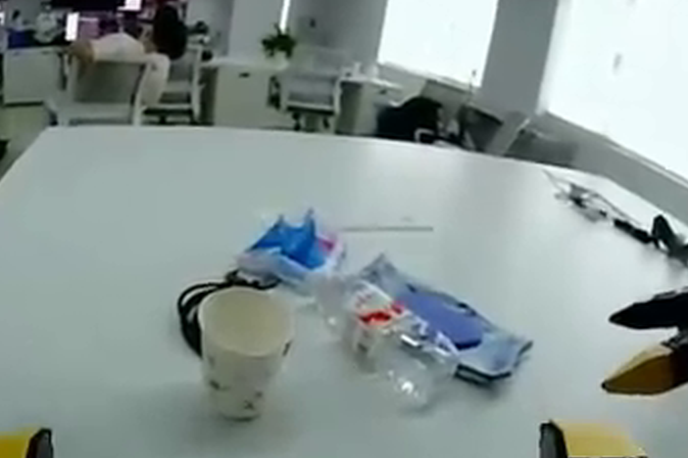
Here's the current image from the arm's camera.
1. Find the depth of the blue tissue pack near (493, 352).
403 mm.
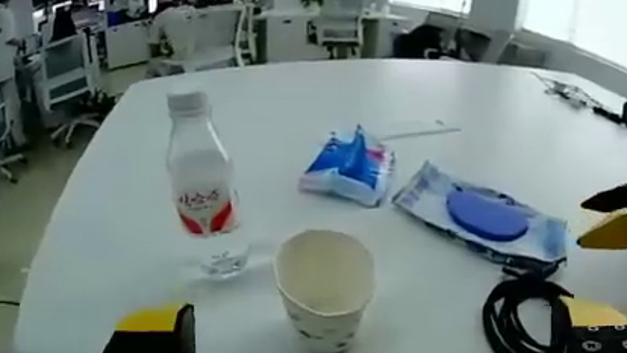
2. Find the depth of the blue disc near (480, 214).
369 mm.
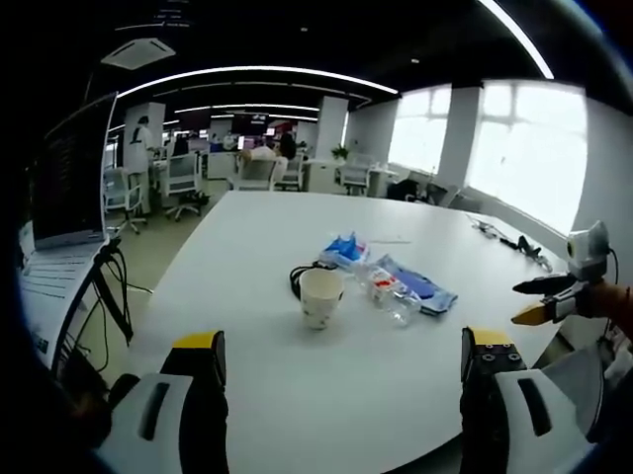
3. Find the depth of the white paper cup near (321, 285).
326 mm.
